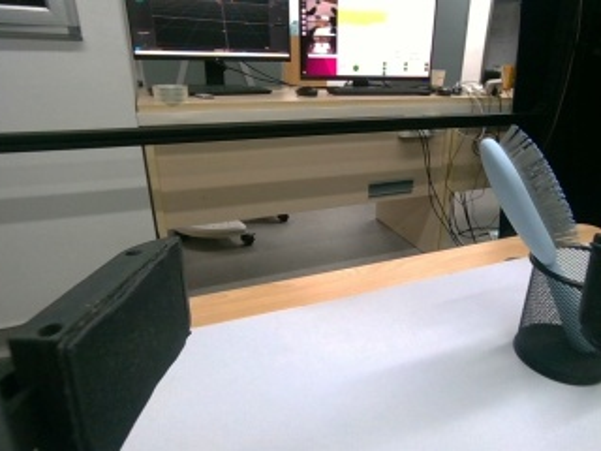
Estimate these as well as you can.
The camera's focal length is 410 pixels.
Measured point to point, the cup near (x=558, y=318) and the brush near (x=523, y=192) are 121 mm apart.
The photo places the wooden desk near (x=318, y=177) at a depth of 1560 mm.
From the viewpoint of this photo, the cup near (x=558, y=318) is 319 mm away.
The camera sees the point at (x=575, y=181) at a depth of 1440 mm.
